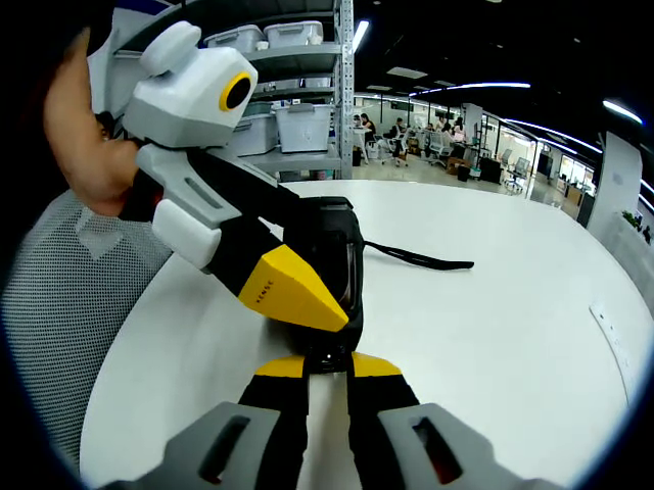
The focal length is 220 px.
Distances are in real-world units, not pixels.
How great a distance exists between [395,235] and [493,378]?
0.203 metres

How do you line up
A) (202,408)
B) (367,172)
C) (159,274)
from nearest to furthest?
(202,408) < (159,274) < (367,172)

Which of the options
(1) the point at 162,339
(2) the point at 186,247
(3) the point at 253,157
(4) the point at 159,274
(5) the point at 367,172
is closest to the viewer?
(2) the point at 186,247

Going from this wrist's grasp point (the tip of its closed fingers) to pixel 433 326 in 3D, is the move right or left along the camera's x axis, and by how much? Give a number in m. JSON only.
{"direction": "right", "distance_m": 0.078}

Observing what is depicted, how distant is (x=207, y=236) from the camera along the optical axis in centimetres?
7.2

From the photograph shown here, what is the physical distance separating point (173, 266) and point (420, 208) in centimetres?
38.2

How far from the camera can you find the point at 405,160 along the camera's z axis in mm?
4052

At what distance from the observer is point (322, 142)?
1.009m

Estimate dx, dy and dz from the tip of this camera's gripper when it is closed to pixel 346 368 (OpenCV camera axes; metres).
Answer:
(0.005, 0.002, -0.019)

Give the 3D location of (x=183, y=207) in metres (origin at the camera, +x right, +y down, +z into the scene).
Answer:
(-0.057, -0.017, 0.069)

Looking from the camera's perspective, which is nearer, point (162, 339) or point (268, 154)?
point (162, 339)

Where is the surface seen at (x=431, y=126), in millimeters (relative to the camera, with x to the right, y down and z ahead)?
(2634, -3304, 4485)

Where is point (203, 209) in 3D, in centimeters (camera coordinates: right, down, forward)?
(-5.0, -1.7, 7.3)

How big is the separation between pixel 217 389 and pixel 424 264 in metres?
0.217

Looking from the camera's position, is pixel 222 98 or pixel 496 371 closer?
pixel 222 98

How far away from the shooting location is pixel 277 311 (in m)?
0.086

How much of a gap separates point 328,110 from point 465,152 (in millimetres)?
4264

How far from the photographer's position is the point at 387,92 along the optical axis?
15.370 ft

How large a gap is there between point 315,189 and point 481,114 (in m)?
6.331

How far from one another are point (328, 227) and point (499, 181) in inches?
208.30

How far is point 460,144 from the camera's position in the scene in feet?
12.126

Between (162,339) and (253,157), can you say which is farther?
(253,157)

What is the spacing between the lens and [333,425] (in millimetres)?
94

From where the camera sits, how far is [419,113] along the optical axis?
4728 mm

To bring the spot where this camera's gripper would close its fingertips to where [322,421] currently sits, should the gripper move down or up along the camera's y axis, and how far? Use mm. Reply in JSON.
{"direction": "down", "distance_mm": 35}

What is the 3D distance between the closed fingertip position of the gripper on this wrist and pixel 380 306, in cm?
6.1

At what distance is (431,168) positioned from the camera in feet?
13.020
